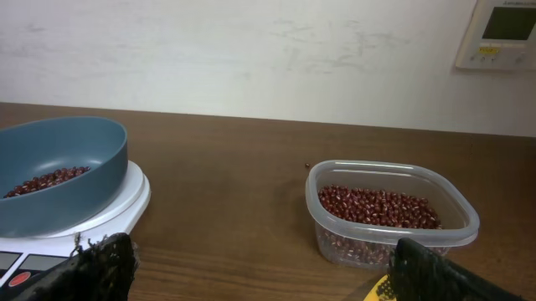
the bowl at <51, 145> from gripper fingertips - 37.4 centimeters
the scale at <30, 254> sideways distance from gripper - 22.9 centimeters to the left
the scale at <30, 254> approach-axis distance ahead of gripper - 12.2 centimeters
